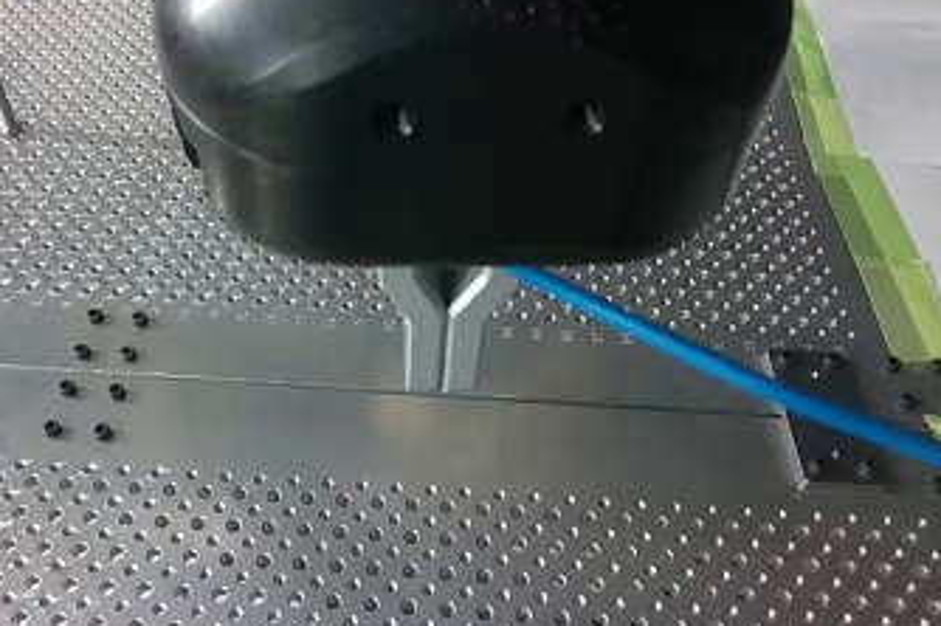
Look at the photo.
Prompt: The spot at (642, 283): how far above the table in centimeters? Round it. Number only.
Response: 0

